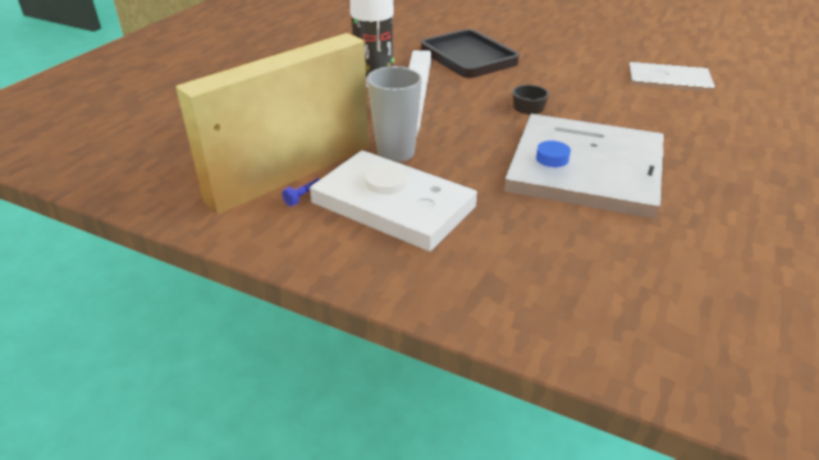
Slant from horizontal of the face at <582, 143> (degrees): 2
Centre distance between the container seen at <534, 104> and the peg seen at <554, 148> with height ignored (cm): 16.0
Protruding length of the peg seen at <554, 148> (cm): 1.4
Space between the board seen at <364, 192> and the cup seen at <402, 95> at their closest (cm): 2.1
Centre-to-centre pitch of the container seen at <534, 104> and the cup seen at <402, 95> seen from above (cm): 21.2
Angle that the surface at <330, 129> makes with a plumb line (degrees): 0
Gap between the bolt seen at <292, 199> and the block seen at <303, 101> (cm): 2.6
